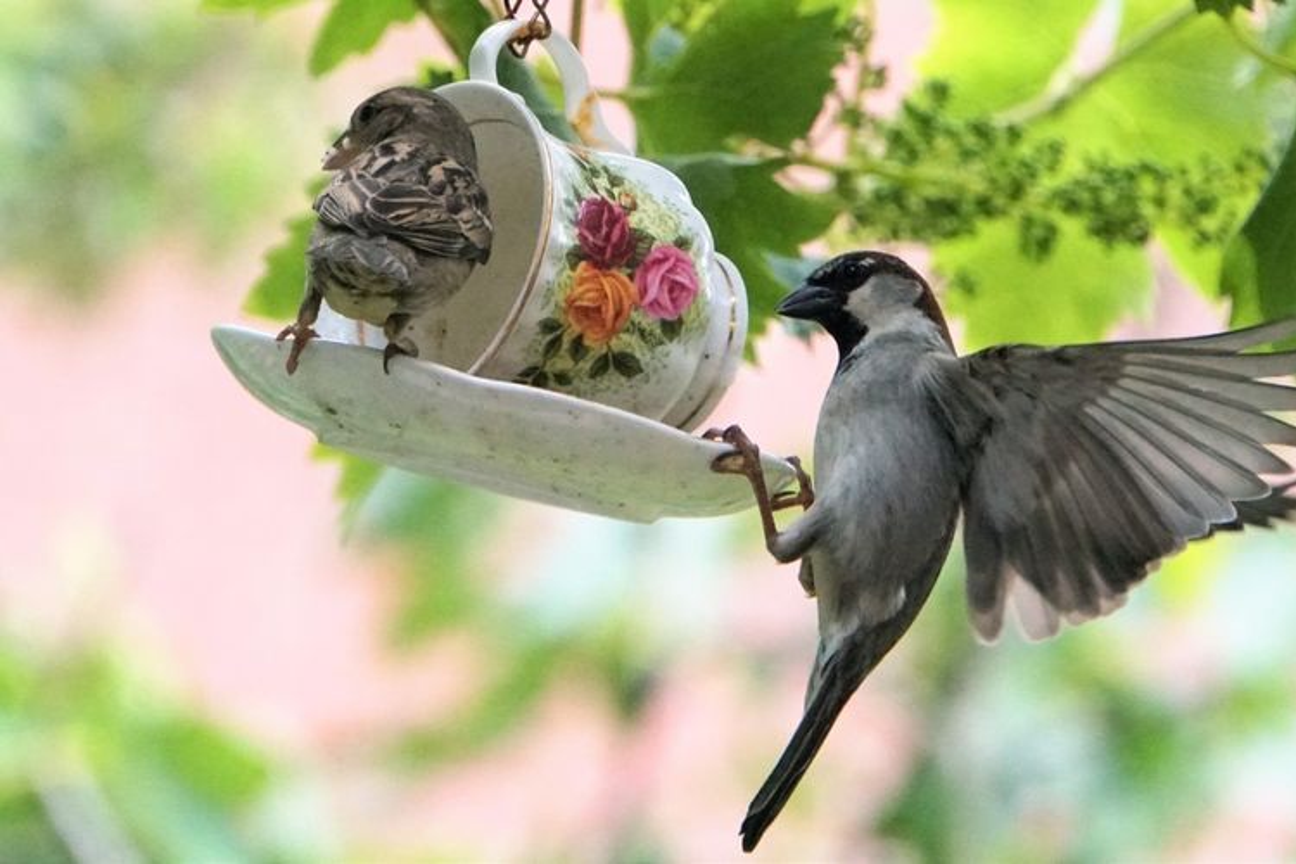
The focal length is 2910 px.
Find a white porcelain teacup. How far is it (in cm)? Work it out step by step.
Pixel: (586, 260)
Opposite edges: (472, 52), (683, 425)
Size in pixels = √((683 - 472)² + (425 - 52)²) = 429 px
Physical size ≈ 10.5 cm
Depth = focal length × physical size / size in pixels = 2910 × 10.5 / 429 = 71.2 cm
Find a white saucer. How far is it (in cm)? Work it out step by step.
Pixel: (491, 429)
Opposite edges: (211, 341), (792, 481)
Size in pixels = √((792 - 211)² + (481 - 341)²) = 598 px
Physical size ≈ 13.6 cm
Depth = focal length × physical size / size in pixels = 2910 × 13.6 / 598 = 66.2 cm
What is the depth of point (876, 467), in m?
0.77
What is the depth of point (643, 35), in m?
0.79
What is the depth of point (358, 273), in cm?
65.5
